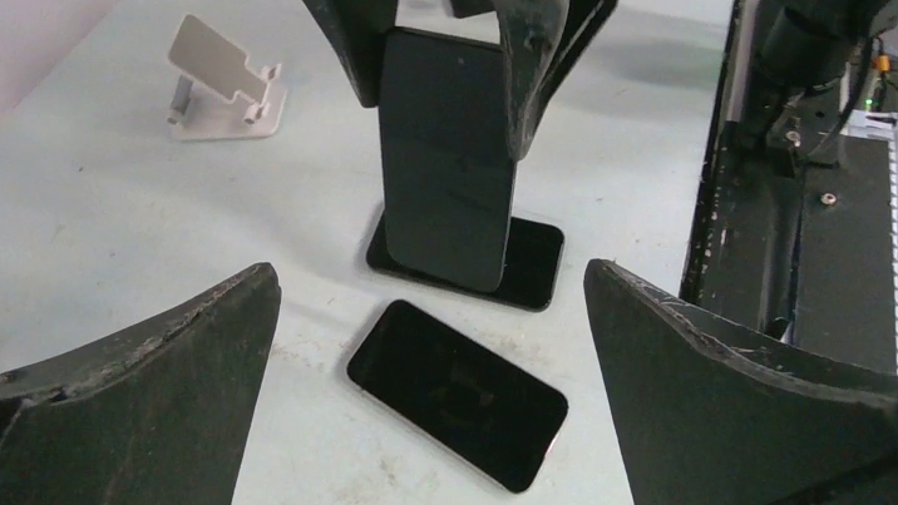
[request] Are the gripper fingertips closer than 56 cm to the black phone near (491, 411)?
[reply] Yes
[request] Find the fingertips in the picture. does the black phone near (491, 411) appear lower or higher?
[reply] Lower
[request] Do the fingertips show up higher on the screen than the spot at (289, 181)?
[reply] No
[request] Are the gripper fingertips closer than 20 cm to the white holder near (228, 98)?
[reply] No
